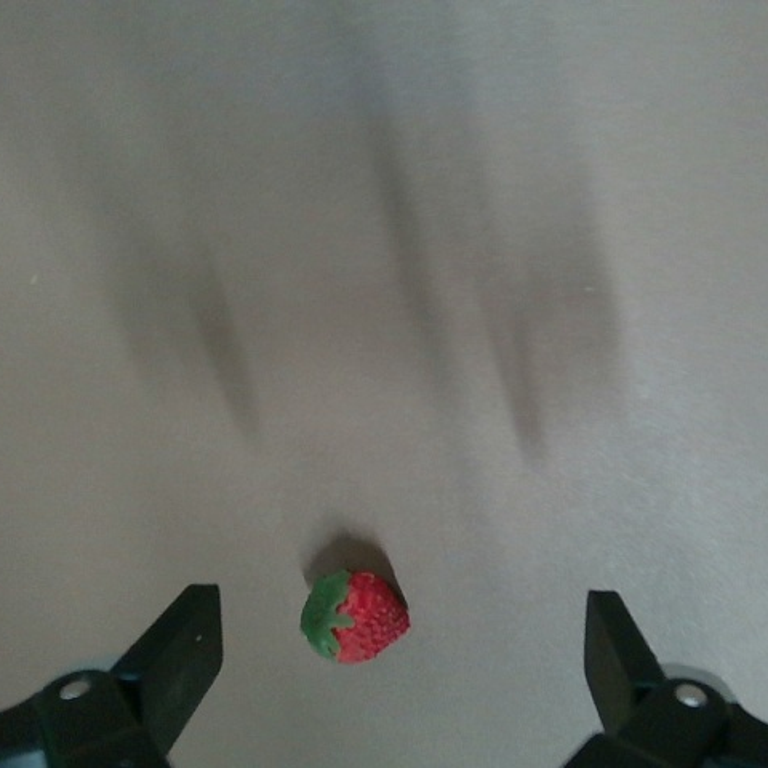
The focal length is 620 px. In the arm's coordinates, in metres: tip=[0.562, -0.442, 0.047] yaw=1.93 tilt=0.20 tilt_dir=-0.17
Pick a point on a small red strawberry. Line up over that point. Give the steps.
Small red strawberry: at (354, 616)
Spot straight below the gripper: (429, 527)
Offset right in the picture: about -0.023 m
Offset up in the picture: about -0.020 m
Picture right, in the arm's axes = (cos(yaw), sin(yaw)) = (cos(1.93), sin(1.93)) = (-0.352, 0.936)
Picture up, in the arm's axes = (-sin(yaw), cos(yaw)) = (-0.936, -0.352)
Move = offset right * picture right + offset up * picture up = -0.023 * (-0.352, 0.936) + (-0.020) * (-0.936, -0.352) = (0.027, -0.014) m
New position = tip + move = (0.562, -0.442) + (0.027, -0.014) = (0.589, -0.456) m
Length of the move = sqrt(0.027^2 + (-0.014)^2) = 0.030 m
Lined up before the move (within 0.02 m)? 0.030 >= 0.02, so no
